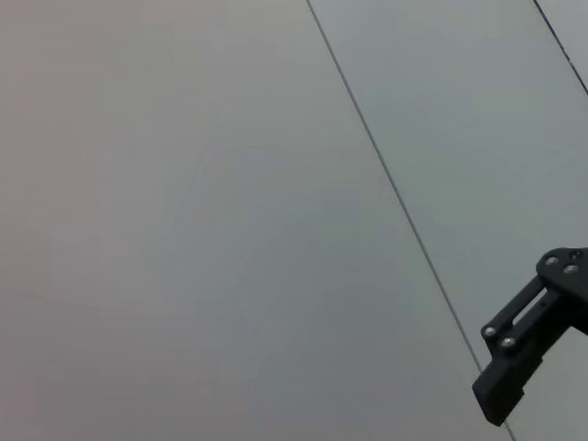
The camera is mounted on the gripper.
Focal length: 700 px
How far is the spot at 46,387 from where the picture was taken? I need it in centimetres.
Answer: ~34.7cm
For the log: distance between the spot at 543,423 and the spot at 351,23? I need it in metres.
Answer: ~0.364m
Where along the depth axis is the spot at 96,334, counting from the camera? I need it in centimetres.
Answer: ~37.1cm
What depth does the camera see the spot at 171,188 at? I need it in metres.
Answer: ~0.434m
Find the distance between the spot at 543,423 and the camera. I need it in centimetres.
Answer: ~53.5cm
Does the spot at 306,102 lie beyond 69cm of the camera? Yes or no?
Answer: No
